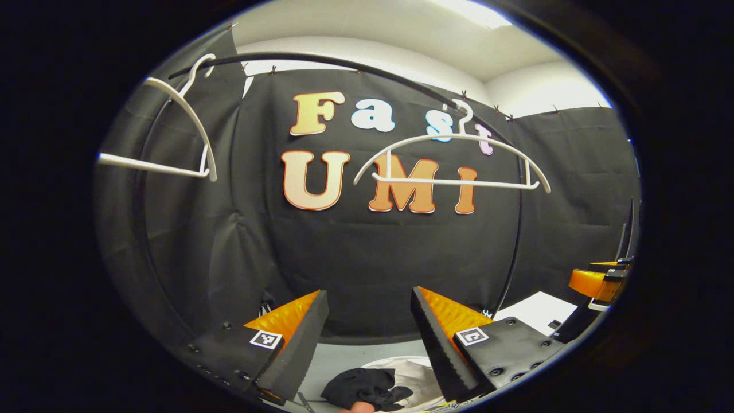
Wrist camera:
Query: Can you tell how far the spot at column 327, row 343 is from the camera? [centimetres] Digits only.
Result: 91.0
Query: Do you think the spot at column 449, row 258 or the spot at column 222, row 235 is closer to the camera?
Result: spot at column 222, row 235
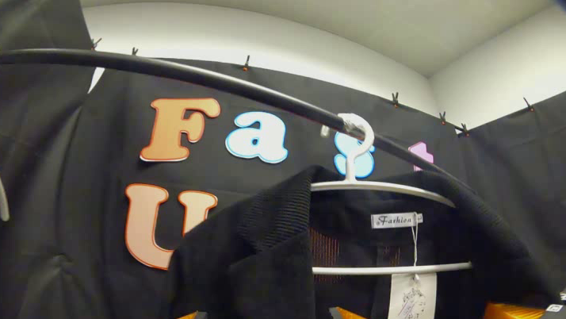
Query: Can you tell how far the spot at column 166, row 199 is from the camera? [centimetres] Digits only.
Result: 80.7
Query: Do you think the spot at column 401, row 68 or the spot at column 264, row 66 is closer to the camera?
Result: spot at column 264, row 66
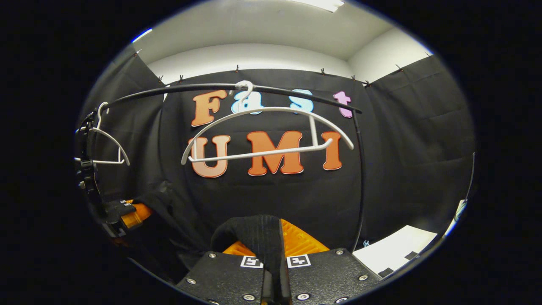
Query: Can you tell how far the spot at column 345, row 93 is from the camera? [centimetres] Digits only.
Result: 103.8
Query: Do you think the spot at column 355, row 103 or the spot at column 325, row 193 is closer to the camera?
Result: spot at column 325, row 193
